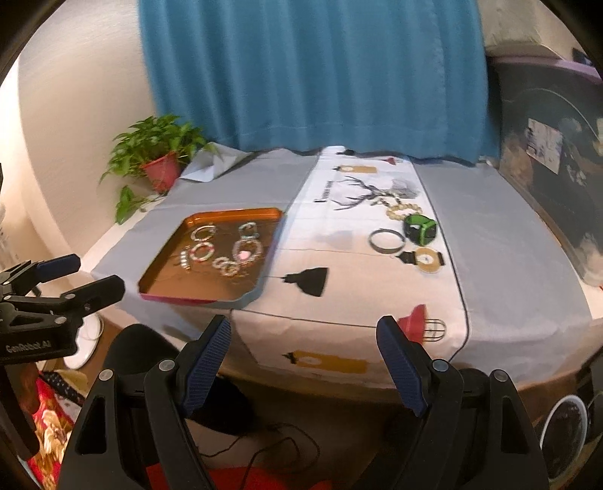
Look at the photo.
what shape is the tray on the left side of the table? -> rectangular with rounded corners
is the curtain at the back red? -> no, the curtain is blue.
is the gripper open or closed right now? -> it's open, with a wide gap between the two fingers.
is the camera less than 120 cm away from the spot at pixel (233, 111)
Write 1 for yes and 0 for no. -> 1
